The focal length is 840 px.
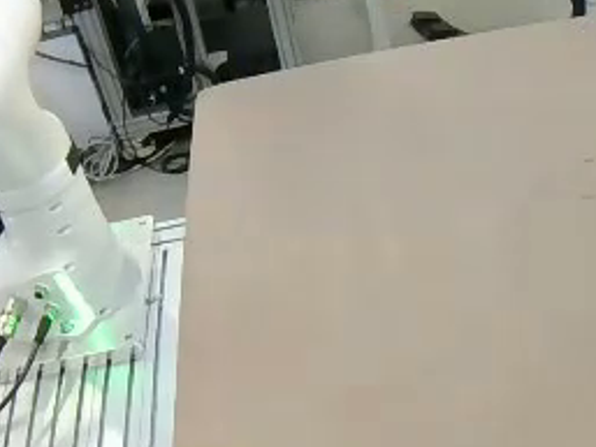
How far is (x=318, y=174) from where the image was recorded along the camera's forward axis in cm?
90.2

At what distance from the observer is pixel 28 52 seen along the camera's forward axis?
2.775ft

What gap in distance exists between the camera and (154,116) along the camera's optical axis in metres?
2.675

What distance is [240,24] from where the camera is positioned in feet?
9.445

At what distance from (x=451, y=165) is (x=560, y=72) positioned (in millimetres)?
222

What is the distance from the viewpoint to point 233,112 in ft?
3.432

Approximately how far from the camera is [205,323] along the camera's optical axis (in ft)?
2.515

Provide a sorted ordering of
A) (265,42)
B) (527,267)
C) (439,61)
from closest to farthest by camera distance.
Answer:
1. (527,267)
2. (439,61)
3. (265,42)

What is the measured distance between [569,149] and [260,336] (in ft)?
1.263

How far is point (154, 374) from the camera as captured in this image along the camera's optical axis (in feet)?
3.061

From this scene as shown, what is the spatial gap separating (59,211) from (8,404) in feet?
0.769

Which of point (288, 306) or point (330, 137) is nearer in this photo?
point (288, 306)

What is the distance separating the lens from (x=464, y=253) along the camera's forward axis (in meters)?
0.762

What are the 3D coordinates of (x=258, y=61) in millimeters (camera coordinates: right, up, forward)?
(-139, 535, 2732)

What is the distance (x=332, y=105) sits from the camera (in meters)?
1.006

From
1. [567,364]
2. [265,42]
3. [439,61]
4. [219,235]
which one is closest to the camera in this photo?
[567,364]

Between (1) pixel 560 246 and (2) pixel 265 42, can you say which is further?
(2) pixel 265 42

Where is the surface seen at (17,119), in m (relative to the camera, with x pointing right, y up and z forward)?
(-0.294, 0.106, 0.832)

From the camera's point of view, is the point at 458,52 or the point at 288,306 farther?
the point at 458,52

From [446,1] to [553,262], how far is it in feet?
8.160

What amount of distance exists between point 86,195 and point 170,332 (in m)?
0.187

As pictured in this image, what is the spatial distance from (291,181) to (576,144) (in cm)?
31.2

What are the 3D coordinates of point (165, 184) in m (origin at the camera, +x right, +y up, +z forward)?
(-0.399, 0.117, 2.482)
